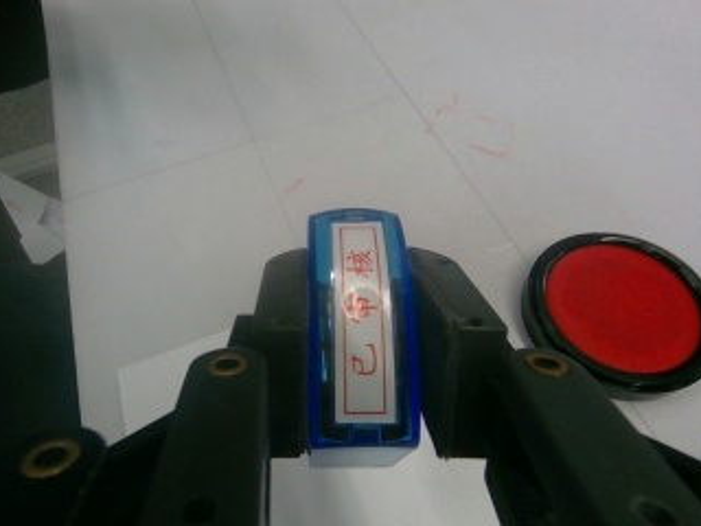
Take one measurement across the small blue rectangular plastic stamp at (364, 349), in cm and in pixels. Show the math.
True size ≈ 5.1 cm
Edges: (364, 211), (364, 465)
Apparent size = 465 - 211 = 254 px
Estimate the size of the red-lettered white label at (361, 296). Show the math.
True size ≈ 3.8 cm
Edges: (359, 224), (366, 422)
Apparent size = √((366 - 359)² + (422 - 224)²) = 198 px
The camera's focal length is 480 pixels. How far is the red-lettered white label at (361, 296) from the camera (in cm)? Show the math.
Distance = focal length · true size / apparent size = 480 · 3.8 / 198 = 9.2 cm
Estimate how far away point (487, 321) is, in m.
0.08
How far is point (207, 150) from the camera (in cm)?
26.2
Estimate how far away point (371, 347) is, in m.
0.09
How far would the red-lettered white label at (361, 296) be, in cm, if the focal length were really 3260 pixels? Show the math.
Distance = focal length · true size / apparent size = 3260 · 3.8 / 198 = 62.6 cm
